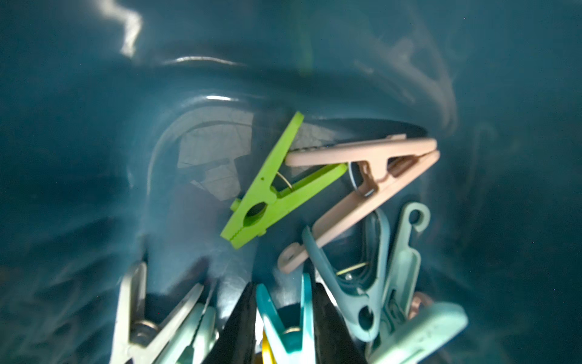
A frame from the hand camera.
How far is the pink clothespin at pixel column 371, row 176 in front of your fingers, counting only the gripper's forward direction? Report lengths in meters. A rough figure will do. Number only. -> 0.01
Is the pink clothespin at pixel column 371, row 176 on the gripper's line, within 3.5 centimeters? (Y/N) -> N
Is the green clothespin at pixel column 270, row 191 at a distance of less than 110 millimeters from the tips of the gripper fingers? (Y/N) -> Y
